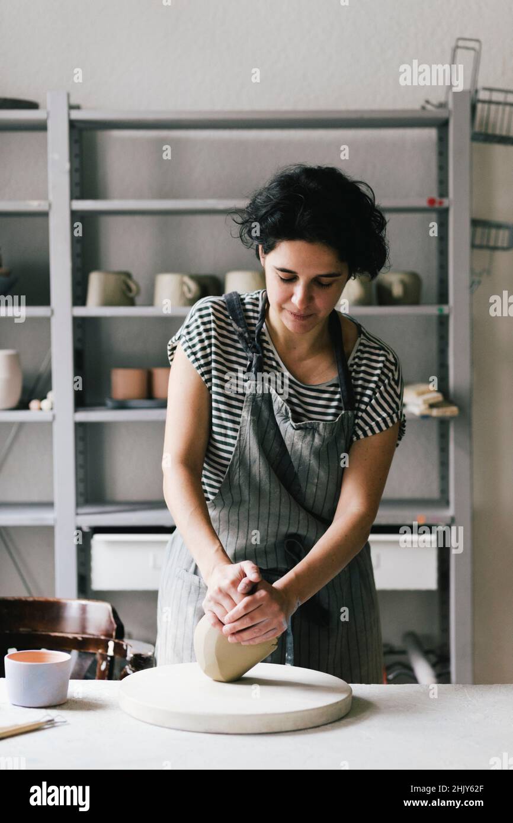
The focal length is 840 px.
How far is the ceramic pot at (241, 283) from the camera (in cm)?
263.7
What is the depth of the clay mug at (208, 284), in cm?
269.3
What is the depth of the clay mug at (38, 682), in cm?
113.9
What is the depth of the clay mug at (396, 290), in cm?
269.1
